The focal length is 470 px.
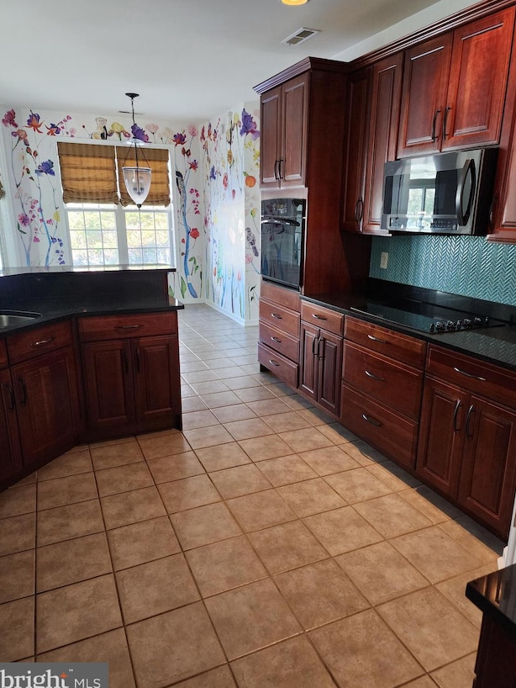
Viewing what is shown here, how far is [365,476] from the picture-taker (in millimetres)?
2676

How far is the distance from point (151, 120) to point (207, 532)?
5938 millimetres

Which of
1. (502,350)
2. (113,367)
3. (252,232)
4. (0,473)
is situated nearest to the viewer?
(502,350)

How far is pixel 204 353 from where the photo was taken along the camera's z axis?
16.2ft

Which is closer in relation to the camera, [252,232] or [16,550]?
[16,550]

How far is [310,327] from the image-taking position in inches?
134

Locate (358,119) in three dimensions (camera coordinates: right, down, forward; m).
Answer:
(0.67, -1.51, 3.15)

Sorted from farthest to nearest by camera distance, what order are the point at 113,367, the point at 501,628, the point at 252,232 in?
the point at 252,232, the point at 113,367, the point at 501,628

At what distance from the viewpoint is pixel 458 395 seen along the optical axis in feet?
7.06

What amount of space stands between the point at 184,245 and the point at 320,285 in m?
4.05

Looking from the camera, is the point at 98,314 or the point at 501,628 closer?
the point at 501,628

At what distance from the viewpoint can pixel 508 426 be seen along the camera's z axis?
1.91m

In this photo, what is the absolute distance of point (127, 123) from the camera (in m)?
6.37

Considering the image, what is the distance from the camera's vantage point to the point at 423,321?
260 cm

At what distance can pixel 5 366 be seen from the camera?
7.91 feet

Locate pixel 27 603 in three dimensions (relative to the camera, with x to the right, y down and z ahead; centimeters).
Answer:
(-87, 98, 180)

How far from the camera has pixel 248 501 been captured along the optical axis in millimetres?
2441

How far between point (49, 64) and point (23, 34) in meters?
0.72

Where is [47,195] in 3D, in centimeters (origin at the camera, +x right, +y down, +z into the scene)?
(-274, -193, 614)

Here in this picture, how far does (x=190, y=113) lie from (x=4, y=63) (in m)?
2.44

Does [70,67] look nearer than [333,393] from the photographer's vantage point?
No

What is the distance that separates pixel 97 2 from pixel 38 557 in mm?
3100

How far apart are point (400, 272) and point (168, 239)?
4.48 meters
